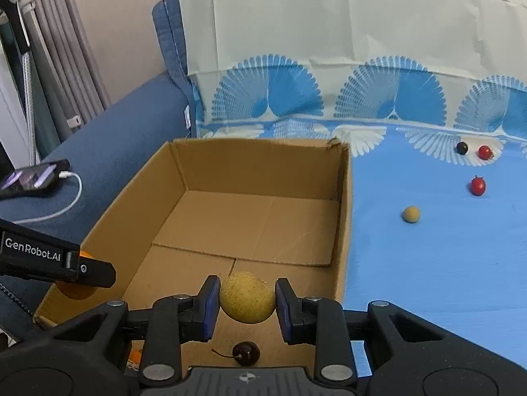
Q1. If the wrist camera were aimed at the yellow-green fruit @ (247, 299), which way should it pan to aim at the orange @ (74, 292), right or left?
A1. left

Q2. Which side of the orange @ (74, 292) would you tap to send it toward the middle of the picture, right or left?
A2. left

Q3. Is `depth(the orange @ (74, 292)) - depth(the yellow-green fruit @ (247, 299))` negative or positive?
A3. positive

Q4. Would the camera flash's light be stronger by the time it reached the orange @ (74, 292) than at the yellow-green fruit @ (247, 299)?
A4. no

